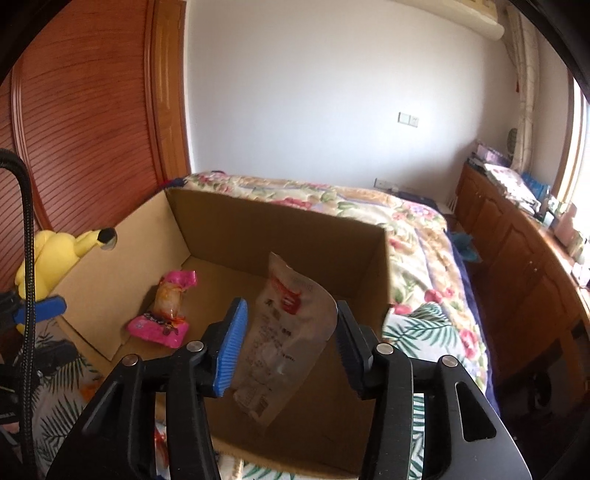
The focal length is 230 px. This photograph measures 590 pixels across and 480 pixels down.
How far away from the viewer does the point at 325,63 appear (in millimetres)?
1277

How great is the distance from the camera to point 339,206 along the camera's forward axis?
1.03 meters

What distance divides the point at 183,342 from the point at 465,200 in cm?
198.3

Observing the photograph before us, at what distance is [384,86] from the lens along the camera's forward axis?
1.28 metres

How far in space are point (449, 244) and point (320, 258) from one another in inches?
34.50

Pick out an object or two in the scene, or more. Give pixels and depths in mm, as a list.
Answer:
- box (273, 229): 273 mm

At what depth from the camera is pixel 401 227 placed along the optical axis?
921 millimetres

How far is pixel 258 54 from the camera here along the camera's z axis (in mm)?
1315

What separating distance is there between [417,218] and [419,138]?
0.94 m

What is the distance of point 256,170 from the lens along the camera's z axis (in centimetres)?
198.8

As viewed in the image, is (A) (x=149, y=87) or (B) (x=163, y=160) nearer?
(A) (x=149, y=87)

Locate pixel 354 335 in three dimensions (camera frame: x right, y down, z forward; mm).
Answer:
(26, 37, 84)

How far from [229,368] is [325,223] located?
0.19m

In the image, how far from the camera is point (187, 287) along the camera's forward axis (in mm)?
278

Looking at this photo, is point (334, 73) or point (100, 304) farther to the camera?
point (334, 73)

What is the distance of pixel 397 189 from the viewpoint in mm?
1757

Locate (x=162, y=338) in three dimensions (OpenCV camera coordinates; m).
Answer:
(-0.144, 0.106, 0.213)

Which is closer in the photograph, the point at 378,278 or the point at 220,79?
the point at 378,278
